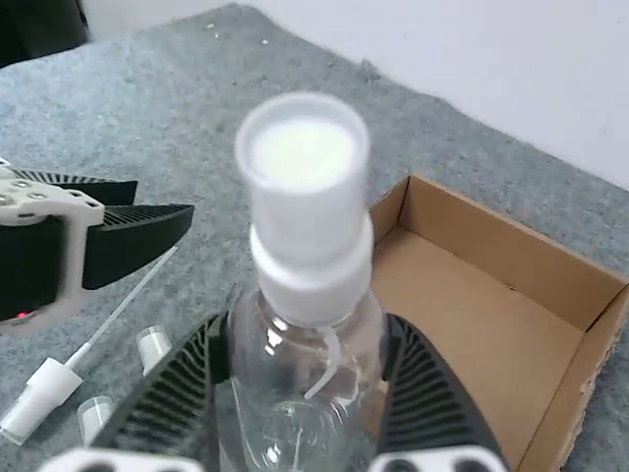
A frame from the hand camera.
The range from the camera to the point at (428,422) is 3.4 inches.
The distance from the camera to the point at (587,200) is 14.6 inches.
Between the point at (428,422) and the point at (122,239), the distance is 4.6 inches.
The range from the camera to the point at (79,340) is 10.4 inches.
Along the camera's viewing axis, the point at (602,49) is 13.8 inches out.
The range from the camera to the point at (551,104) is 15.6 inches.
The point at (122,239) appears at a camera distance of 6.1 inches.
